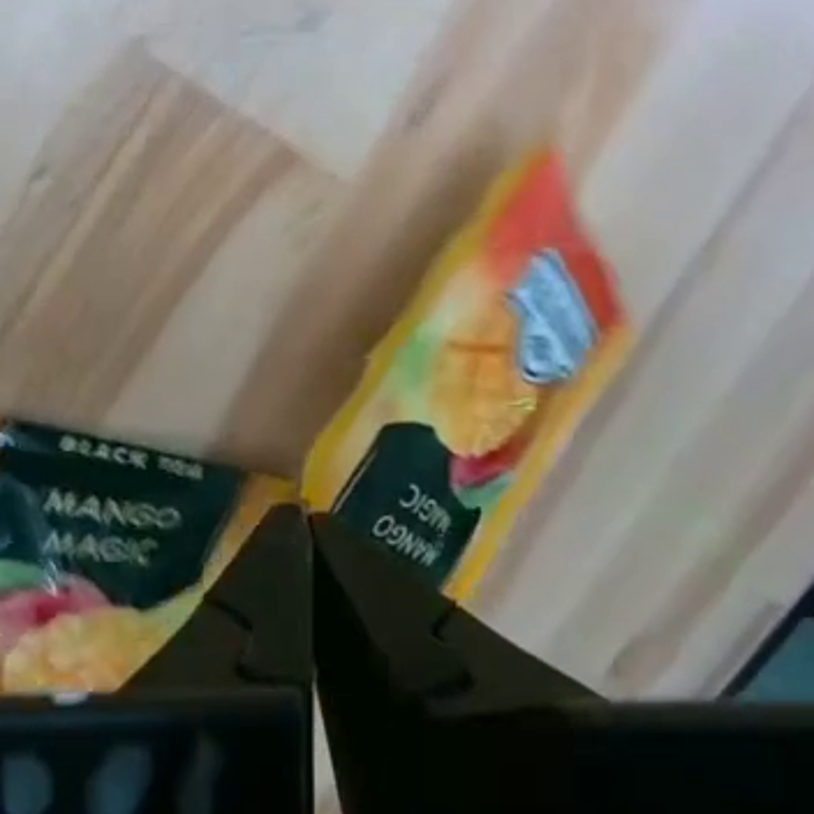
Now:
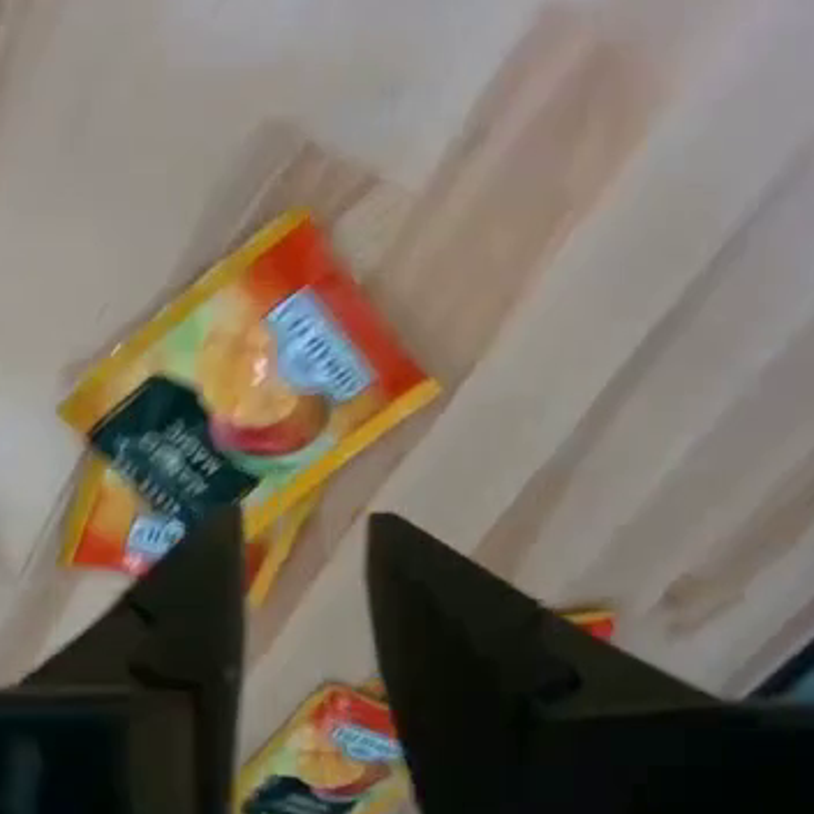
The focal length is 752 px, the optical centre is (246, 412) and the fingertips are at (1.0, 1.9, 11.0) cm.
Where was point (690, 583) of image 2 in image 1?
[636, 647]
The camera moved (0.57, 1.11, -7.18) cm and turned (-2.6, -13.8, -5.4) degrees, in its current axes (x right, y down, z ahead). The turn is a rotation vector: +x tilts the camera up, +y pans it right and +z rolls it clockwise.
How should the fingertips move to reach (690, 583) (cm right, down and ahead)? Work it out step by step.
Match in image 1: (636, 647)
Lens distortion: small
With the camera's turn undone = (636, 647) rotated by (2.6, 13.8, 5.4) degrees = (867, 697)
Disparity in x = 867 - 690 = 177 px
Pixels from centre = 867 - 246 = 621 px
Depth = (focal length * move right - pixels from centre * move ahead) / disparity = (752 * 0.57 - 621 * (-7.18)) / 177 = (428.64 - (-4458.78)) / 177 = 4887.42 / 177 = 27.6 cm
Right of the camera ~ 16.5 cm
Down from the camera ~ 6.4 cm
From the fingertips = (right, down, depth) - fingertips = (16.5, 6.4, 27.6) - (1.0, 1.9, 11.0) = (15.5, 4.5, 16.6) cm
Between the fingers? no
